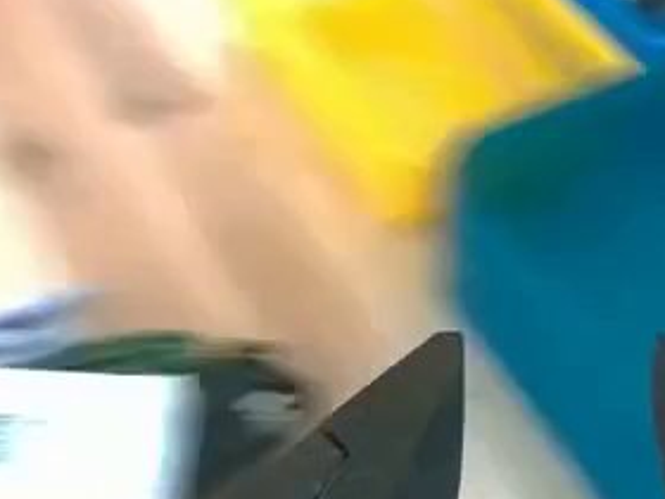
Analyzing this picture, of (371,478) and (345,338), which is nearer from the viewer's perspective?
(371,478)

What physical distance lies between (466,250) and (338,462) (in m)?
0.186

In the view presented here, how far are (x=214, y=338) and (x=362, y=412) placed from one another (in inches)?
7.93

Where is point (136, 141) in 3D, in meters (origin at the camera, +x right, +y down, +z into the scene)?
(-0.075, -0.043, 0.324)

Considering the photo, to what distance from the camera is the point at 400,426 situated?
76mm

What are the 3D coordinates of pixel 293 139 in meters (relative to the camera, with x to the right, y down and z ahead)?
(-0.015, -0.046, 0.331)

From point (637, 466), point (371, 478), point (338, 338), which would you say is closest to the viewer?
point (371, 478)

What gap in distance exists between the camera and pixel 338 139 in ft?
1.003

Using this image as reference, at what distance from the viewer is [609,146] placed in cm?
30.7

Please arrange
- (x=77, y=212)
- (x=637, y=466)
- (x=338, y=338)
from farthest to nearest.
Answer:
1. (x=77, y=212)
2. (x=338, y=338)
3. (x=637, y=466)

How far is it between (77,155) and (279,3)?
97 millimetres

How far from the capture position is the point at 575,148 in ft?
0.962

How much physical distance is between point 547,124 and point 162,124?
156 millimetres

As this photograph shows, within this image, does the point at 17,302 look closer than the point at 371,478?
No

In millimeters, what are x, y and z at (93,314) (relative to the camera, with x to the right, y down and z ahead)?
(-77, 22, 279)

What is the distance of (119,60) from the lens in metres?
0.349

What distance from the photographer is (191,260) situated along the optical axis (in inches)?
11.58

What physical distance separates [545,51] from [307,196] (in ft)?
0.392

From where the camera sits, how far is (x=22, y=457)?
0.680 feet

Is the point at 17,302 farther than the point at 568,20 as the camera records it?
No

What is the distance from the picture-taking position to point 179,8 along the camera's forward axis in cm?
37.2

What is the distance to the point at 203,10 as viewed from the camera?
372mm

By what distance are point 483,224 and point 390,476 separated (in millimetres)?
170
